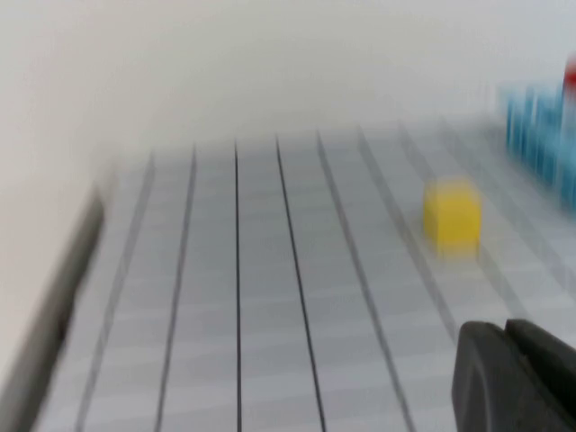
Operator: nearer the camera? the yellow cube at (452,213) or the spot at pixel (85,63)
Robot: the yellow cube at (452,213)
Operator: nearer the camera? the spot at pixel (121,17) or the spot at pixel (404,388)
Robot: the spot at pixel (404,388)
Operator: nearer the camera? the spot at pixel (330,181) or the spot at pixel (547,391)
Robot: the spot at pixel (547,391)
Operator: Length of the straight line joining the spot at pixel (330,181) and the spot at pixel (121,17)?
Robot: 11.1 inches
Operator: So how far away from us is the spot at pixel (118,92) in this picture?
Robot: 24.7 inches
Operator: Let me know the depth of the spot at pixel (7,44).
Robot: 23.3 inches
